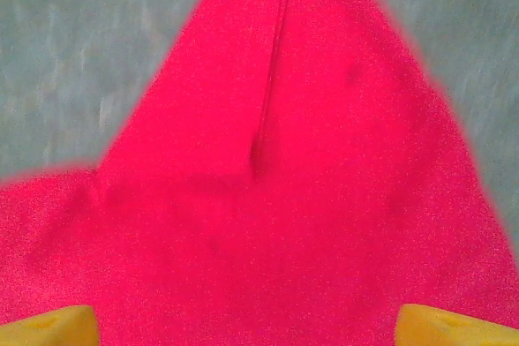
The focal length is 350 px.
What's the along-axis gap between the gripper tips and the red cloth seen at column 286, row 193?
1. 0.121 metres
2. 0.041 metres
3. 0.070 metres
1
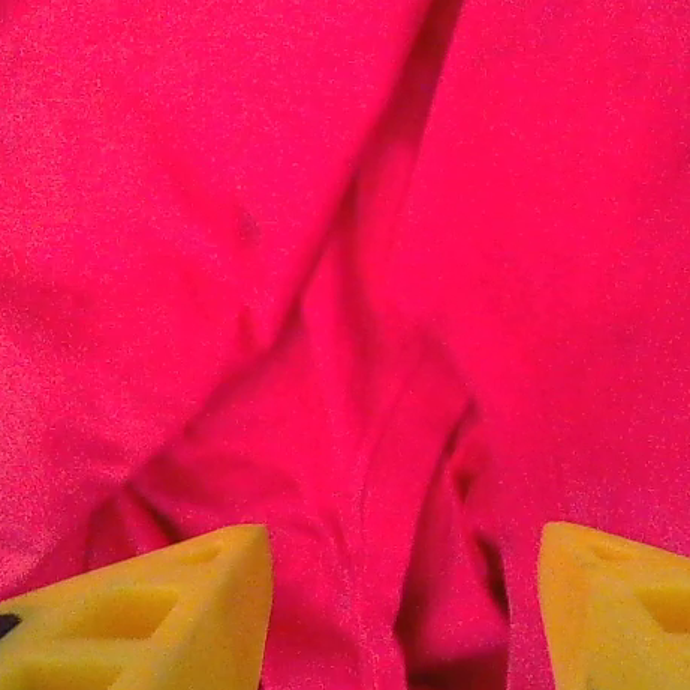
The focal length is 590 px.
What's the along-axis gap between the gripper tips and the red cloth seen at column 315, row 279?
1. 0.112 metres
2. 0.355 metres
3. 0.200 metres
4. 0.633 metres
1
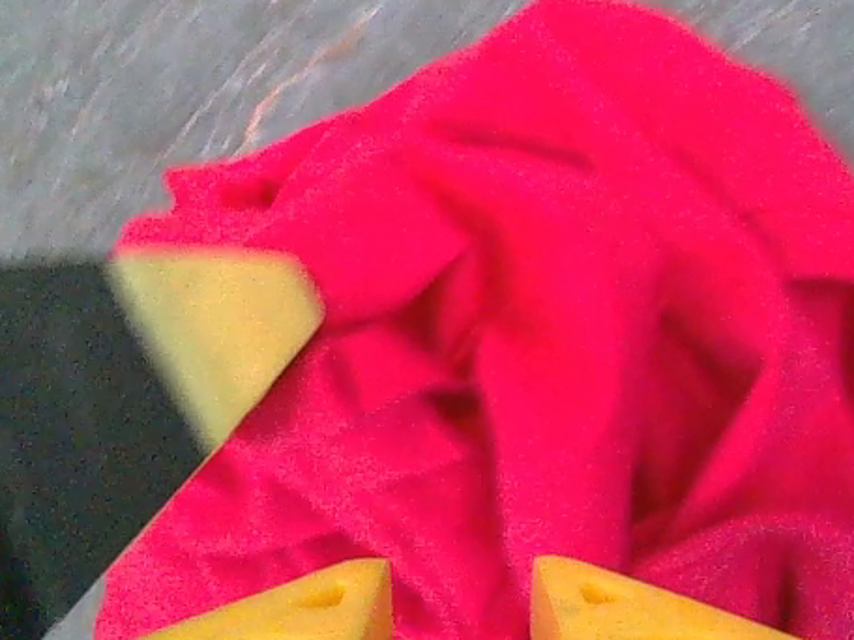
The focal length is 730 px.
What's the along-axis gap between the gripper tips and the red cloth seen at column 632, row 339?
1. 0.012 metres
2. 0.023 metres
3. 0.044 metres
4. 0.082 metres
4
